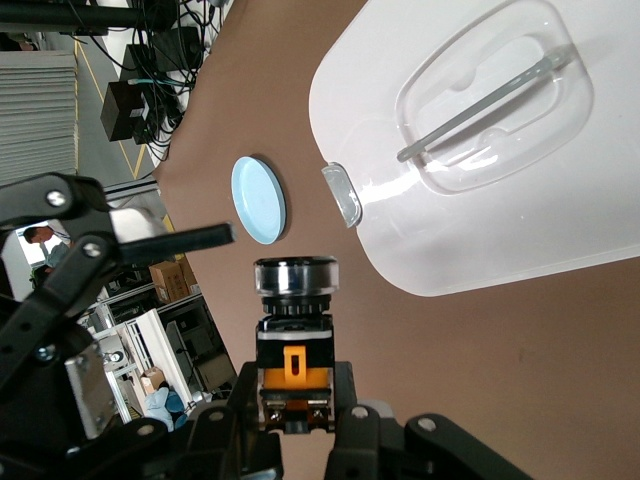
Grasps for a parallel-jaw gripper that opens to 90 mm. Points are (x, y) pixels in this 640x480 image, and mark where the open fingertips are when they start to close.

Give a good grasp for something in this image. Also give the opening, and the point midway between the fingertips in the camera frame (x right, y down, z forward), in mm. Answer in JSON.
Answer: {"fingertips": [[465, 100], [485, 139]], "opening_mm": 29, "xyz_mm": [99, -79, 249]}

